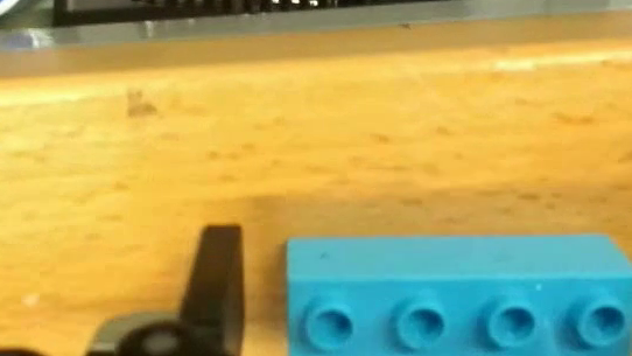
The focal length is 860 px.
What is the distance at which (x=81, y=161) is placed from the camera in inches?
6.43

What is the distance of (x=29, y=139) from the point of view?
16.2 centimetres

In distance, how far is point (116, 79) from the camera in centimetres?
16.0

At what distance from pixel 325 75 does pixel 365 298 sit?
4.2cm

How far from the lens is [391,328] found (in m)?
0.15

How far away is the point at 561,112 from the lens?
0.535 ft

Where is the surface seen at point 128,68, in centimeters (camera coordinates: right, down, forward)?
(-3.5, -2.1, 16.3)

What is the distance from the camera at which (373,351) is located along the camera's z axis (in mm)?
154

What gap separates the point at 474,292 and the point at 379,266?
0.058 feet

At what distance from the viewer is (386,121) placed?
0.533 feet

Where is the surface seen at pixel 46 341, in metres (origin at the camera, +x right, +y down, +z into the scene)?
(-0.056, 0.034, 0.177)

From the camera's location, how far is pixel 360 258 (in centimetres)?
15.9

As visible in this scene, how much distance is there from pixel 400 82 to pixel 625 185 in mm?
50

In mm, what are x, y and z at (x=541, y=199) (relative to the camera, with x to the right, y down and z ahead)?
(45, 4, 169)

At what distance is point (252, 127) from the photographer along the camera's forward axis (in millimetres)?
162

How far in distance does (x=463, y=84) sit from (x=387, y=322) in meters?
0.05

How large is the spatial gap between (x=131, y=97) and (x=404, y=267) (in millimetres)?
59

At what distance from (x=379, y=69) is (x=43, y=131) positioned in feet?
0.21
